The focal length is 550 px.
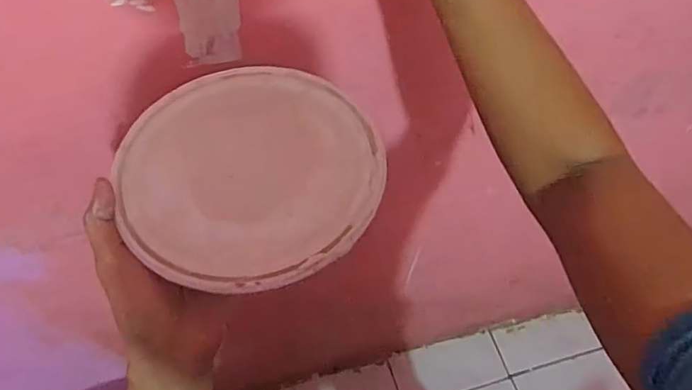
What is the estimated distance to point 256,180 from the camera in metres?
0.362

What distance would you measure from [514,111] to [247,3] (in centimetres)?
22.6

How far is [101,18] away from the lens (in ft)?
1.348

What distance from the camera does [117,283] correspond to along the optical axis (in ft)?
1.064

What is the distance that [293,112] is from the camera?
0.390 metres

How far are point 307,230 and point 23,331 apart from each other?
128.7cm

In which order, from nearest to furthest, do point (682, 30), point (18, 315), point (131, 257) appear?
point (131, 257), point (682, 30), point (18, 315)

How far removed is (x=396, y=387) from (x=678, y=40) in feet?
3.634

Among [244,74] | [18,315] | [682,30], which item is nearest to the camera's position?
[244,74]

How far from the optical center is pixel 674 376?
0.269 meters

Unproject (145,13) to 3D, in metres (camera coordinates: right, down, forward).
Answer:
(-0.157, -0.142, 0.419)

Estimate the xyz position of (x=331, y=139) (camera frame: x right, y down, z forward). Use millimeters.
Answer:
(-11, -38, 380)

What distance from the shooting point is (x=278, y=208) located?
34.9 cm

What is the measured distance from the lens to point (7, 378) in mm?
1349

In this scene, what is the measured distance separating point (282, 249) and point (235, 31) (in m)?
0.221

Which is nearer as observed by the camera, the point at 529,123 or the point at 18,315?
the point at 529,123

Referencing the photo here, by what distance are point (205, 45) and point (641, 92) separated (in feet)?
1.883

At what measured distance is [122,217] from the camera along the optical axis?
344mm

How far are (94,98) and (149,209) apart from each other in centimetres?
20.0

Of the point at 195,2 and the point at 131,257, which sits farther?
the point at 195,2

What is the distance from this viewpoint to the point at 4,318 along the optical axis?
50.79 inches

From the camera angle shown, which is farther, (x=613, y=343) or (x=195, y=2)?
(x=195, y=2)

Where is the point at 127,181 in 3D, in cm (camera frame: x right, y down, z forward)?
(-14.5, -0.9, 36.0)
